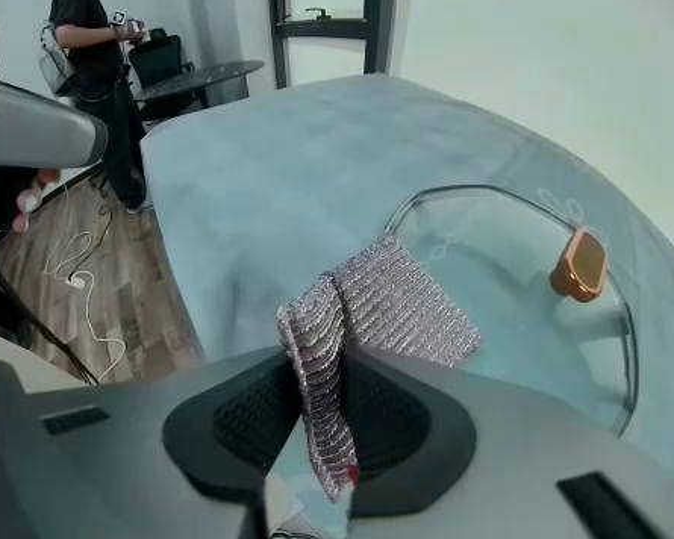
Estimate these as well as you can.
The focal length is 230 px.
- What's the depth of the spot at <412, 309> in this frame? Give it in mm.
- 134 mm
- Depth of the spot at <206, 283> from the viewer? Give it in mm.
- 174 mm
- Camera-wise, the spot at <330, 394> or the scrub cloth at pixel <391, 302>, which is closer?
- the spot at <330, 394>
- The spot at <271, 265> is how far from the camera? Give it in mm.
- 187 mm
